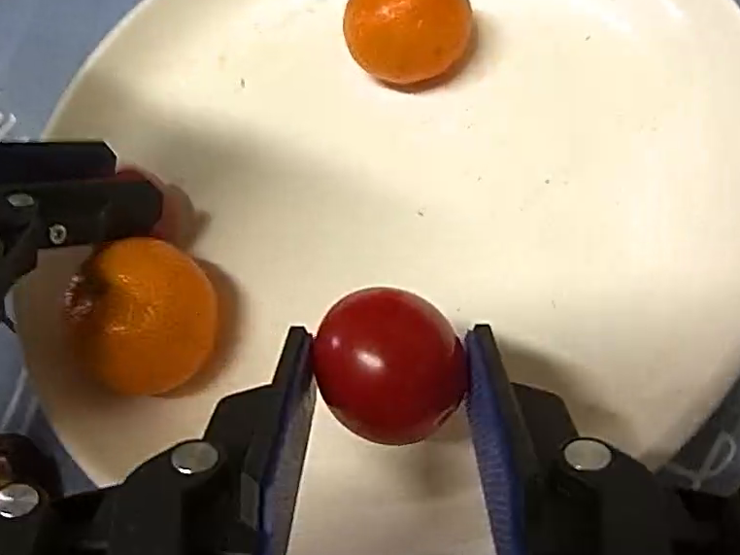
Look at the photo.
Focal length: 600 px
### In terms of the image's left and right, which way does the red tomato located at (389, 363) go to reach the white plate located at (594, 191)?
right

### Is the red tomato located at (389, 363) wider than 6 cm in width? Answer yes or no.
no

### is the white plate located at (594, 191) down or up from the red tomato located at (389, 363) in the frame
up

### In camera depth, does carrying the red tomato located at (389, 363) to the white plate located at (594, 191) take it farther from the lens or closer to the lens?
farther

